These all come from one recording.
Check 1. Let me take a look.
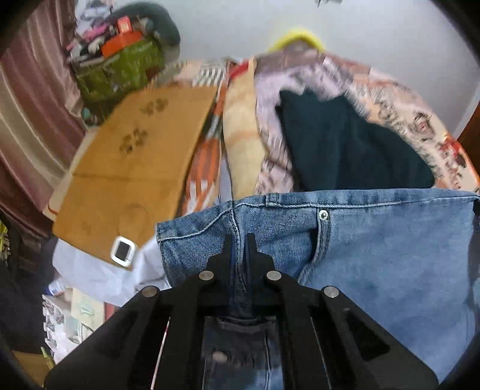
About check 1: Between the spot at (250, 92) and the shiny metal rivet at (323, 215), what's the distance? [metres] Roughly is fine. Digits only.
0.37
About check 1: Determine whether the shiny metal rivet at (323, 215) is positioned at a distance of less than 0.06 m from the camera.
No.
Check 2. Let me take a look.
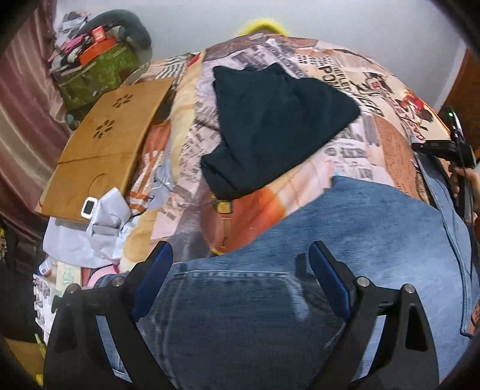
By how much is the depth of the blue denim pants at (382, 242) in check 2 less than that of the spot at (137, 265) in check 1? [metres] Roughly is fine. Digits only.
0.09
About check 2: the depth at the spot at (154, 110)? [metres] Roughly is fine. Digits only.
0.42
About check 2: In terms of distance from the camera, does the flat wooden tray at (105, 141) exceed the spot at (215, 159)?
Yes.
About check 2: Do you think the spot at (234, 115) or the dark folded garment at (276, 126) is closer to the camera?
dark folded garment at (276, 126)
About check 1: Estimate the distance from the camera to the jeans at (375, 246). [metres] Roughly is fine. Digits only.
0.13
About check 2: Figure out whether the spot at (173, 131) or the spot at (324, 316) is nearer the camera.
spot at (324, 316)
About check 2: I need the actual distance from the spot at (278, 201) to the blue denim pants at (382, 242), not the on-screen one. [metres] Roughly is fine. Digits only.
0.12
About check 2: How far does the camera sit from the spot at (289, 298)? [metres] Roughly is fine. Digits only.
0.11
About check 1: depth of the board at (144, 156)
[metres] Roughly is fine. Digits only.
0.34
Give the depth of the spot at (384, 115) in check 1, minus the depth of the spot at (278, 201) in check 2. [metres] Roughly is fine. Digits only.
0.17
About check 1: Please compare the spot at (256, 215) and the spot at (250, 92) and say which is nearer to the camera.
spot at (256, 215)
